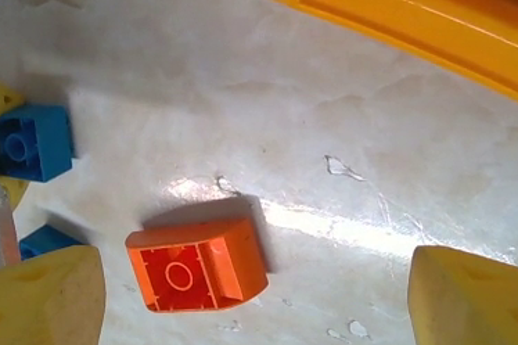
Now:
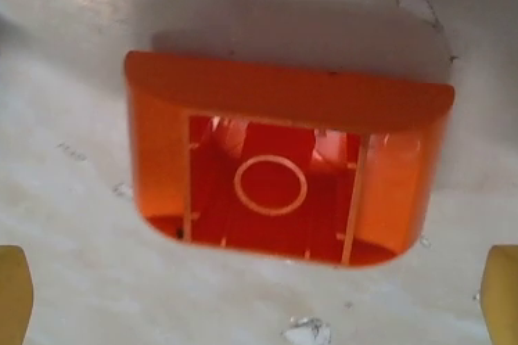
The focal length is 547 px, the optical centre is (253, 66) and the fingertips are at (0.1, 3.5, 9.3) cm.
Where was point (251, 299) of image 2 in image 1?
out of view
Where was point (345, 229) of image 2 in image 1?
[208, 289]
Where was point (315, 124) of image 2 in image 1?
[180, 244]
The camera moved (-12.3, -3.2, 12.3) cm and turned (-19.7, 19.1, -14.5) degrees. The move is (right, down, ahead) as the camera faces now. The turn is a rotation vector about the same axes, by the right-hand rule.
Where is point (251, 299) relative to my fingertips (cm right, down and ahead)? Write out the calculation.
Same point in image 1: out of view, so can't triangulate
Depth ≈ 14.4 cm
Right of the camera = (x − centre x) × depth / focal length = (251 − 253) × 14.4 / 547 = -0.1 cm
Down from the camera = (y − centre y) × depth / focal length = (299 − 66) × 14.4 / 547 = 6.1 cm
Offset = (right, down, depth) − fingertips = (-0.1, 6.1, 14.4) − (0.1, 3.5, 9.3) = (-0.2, 2.6, 5.1) cm
Is that point where the fingertips would close? no
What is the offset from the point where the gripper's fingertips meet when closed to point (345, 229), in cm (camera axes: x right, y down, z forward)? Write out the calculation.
Same point in image 1: (208, 289)
Lens distortion: small
Corrected for the turn = (208, 289) rotated by (19.7, -19.1, 14.5) degrees = (-11, 59)
Parallax in x = -11 − 345 = -356 px
Pixels from centre = -11 − 253 = -264 px
Depth = (focal length × move right − pixels from centre × move ahead) / parallax = (547 × (-12.3) − (-264) × 12.3) / (-356) = (-6728.1 − (-3247.2)) / (-356) = -3480.9 / (-356) = 9.8 cm
Right of the camera = (x − centre x) × depth / focal length = (345 − 253) × 9.8 / 547 = 1.6 cm
Down from the camera = (y − centre y) × depth / focal length = (229 − 66) × 9.8 / 547 = 2.9 cm
Offset = (right, down, depth) − fingertips = (1.6, 2.9, 9.8) − (0.1, 3.5, 9.3) = (1.5, -0.6, 0.5) cm
Is that point where the fingertips would close? maybe
